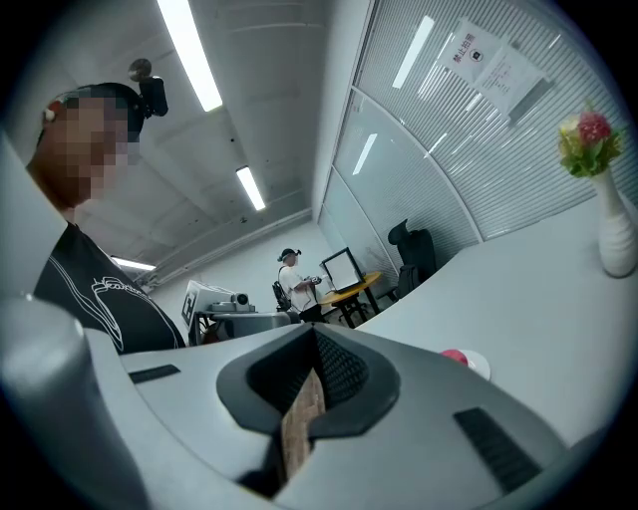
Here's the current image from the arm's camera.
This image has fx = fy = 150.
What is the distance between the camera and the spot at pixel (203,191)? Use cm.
That's 297.2cm.
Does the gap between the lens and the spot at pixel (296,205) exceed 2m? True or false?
True.
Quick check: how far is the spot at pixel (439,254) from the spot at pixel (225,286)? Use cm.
Approximately 495.3cm.
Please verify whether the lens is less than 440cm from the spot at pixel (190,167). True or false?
True.
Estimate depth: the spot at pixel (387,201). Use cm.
Close to 150.3cm.
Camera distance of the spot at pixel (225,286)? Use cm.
The depth is 407.0cm.
